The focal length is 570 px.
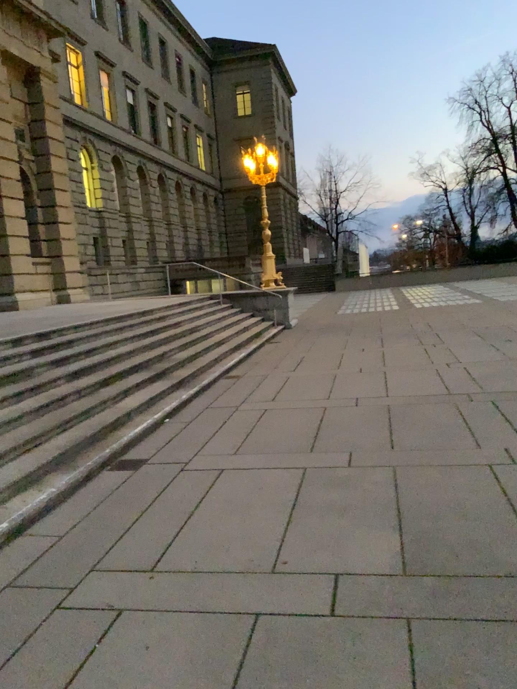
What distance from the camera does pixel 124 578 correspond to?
334 centimetres

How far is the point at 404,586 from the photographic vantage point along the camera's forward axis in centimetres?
300

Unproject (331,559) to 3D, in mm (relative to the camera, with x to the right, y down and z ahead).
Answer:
(432, 1303, 3348)

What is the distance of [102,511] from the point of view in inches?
171

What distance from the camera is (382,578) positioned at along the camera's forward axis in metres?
3.10

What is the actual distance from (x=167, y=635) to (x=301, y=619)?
0.66m

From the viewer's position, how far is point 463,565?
10.3ft

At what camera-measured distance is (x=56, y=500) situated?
455 centimetres

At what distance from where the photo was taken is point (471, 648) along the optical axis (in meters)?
2.49

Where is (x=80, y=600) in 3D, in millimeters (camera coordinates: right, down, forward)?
(-972, 1450, 3154)

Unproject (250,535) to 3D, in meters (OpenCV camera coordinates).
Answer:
(-0.04, 1.30, 3.74)

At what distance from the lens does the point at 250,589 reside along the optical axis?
3.12 metres

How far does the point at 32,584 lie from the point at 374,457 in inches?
111

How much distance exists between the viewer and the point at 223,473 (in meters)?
4.90
